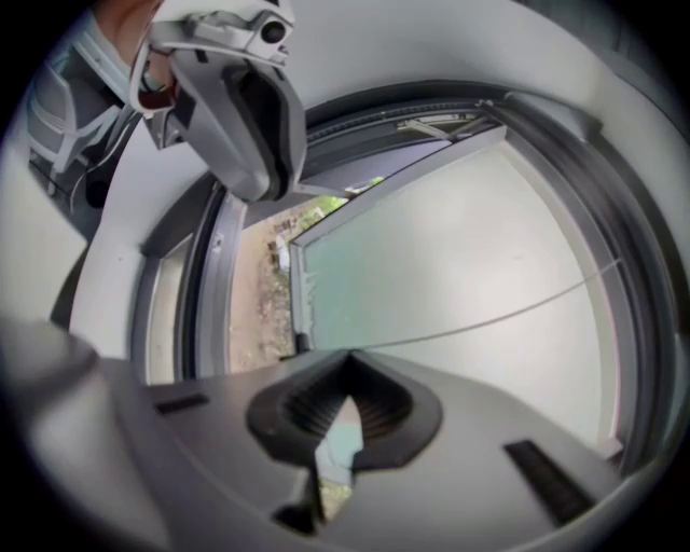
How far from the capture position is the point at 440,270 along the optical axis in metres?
0.316

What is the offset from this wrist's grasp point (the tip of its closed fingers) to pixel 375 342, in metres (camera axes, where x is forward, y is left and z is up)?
(0.249, -0.069, -0.110)

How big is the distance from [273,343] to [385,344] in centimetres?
146.1

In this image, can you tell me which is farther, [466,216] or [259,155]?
[466,216]

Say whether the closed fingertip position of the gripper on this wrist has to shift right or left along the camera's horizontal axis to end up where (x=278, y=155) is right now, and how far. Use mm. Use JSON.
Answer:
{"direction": "left", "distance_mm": 32}

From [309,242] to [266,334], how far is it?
125.5 centimetres

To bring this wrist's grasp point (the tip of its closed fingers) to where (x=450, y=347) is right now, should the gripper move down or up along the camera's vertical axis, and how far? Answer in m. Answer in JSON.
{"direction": "down", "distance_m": 0.094}

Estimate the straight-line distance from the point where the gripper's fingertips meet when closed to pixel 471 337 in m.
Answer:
0.286

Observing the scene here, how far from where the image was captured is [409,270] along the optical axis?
35.6 centimetres

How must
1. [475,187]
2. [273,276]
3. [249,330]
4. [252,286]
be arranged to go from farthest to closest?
[273,276] > [252,286] > [249,330] > [475,187]

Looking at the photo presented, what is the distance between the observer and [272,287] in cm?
165.8

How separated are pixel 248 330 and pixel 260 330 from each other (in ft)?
0.414

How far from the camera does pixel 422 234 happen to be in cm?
35.9

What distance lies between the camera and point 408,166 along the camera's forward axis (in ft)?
1.204

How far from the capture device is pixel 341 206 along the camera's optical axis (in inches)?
18.84

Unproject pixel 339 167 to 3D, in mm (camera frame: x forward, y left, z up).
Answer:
(390, 26, 279)

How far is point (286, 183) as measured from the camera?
0.278 ft

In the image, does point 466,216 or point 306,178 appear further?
point 306,178

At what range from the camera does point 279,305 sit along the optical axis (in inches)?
65.77

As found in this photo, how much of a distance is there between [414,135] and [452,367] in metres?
0.516

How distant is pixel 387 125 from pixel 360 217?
260 millimetres

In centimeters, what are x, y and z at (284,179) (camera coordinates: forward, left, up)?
(8.3, 3.8, 5.4)

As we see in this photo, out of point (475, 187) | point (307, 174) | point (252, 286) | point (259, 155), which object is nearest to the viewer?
point (259, 155)

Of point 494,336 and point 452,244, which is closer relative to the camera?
point 494,336

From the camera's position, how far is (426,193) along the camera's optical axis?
0.375 metres

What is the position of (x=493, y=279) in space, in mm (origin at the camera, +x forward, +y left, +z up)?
(251, -277, -15)

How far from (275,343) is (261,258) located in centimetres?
90.5
